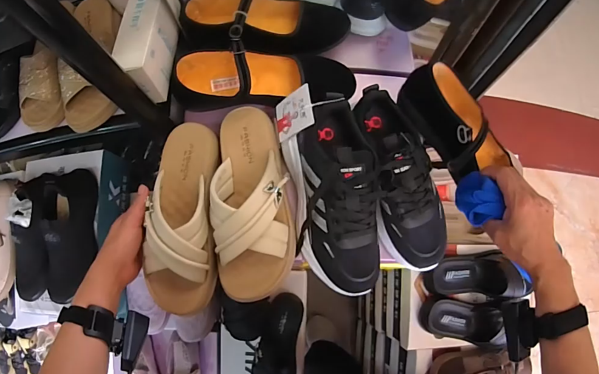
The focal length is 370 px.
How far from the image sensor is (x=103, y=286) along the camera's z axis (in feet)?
1.206

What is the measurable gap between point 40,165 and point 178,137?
0.380 meters

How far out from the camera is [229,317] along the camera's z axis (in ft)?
2.122

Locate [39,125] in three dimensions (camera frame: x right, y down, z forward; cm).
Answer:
(-37.6, -11.1, 45.2)

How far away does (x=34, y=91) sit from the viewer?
0.432 metres

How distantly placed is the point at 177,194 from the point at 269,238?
0.449 feet

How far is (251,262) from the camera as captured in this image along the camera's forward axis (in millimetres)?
448

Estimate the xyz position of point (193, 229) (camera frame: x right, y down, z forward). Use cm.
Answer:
(-12.0, 4.6, 40.8)

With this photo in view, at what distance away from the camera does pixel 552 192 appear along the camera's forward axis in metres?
1.344

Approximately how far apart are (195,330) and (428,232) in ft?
1.491

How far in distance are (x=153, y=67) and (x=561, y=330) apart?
0.535m

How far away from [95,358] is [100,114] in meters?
0.315

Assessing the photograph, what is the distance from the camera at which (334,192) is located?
0.415 meters

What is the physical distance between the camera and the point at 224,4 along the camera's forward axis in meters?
0.508

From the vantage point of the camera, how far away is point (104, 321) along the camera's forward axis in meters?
0.352

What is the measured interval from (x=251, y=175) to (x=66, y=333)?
29.2cm

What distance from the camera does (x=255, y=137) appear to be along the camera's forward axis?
1.580 ft

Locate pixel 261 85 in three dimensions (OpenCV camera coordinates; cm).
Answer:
(-5.2, -14.6, 51.7)
